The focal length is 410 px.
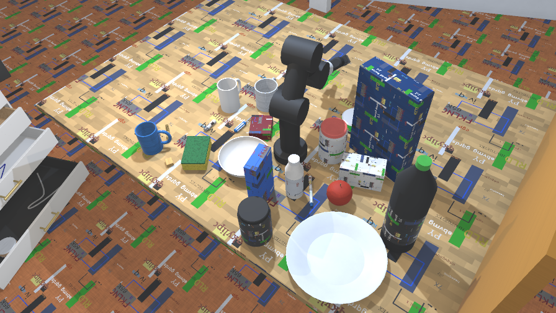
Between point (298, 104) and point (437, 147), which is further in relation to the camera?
point (437, 147)

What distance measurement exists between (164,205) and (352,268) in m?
1.18

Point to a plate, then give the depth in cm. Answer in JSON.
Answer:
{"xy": [336, 257], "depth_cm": 104.0}

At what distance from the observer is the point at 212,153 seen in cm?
129.0

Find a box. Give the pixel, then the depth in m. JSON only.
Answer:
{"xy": [261, 127], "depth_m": 1.317}

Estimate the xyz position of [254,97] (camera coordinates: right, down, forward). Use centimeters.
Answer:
(-8.2, -20.6, 145.2)

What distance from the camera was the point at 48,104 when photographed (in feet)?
4.83

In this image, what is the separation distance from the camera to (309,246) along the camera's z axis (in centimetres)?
106.2

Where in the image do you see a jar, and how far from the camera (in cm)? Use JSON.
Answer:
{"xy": [332, 140], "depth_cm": 115.8}

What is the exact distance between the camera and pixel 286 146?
120.8 cm

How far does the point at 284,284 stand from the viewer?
1.00 m

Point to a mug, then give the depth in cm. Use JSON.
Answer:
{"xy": [265, 97], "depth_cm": 135.3}

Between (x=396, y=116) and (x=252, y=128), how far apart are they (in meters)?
0.47

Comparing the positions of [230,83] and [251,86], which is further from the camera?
[251,86]

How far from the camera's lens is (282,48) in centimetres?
105.8

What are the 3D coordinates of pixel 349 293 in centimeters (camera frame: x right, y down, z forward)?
(16.8, 32.0, 96.9)

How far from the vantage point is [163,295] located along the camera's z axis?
1668 millimetres

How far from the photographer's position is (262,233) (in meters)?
1.03

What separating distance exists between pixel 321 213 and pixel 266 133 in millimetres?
333

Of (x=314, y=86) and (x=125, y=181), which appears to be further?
(x=125, y=181)

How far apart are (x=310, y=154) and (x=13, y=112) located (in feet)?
4.45
